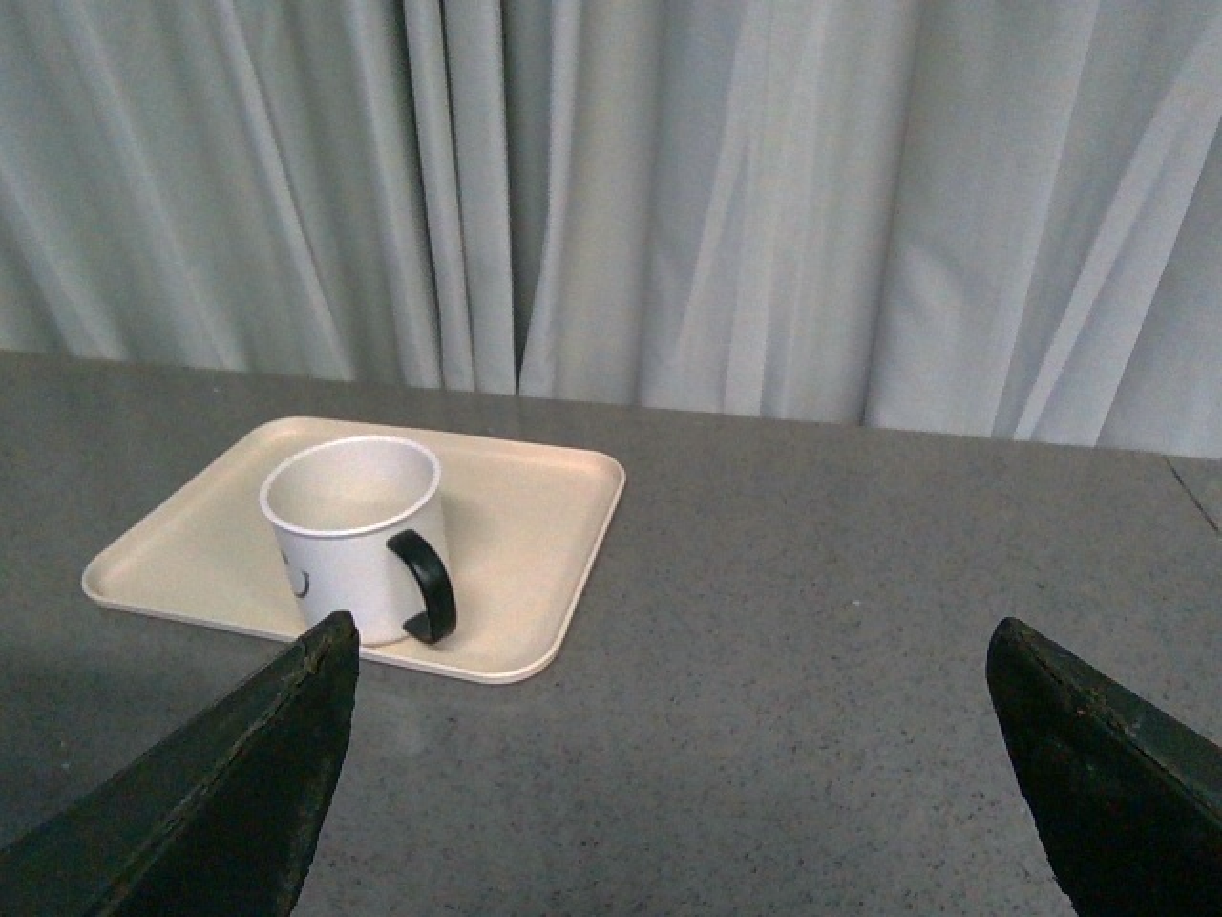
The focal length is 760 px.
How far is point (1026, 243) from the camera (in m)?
0.503
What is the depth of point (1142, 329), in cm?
53.9
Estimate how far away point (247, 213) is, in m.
0.665
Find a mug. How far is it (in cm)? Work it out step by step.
Pixel: (350, 505)
Edge pixels: (345, 439), (367, 644)
Size in the image = sqrt((367 - 345)^2 + (644 - 439)^2) = 206 px
Actual size ≈ 12.0 cm
Depth = focal length * actual size / size in the image = 760 * 12.0 / 206 = 44.3 cm
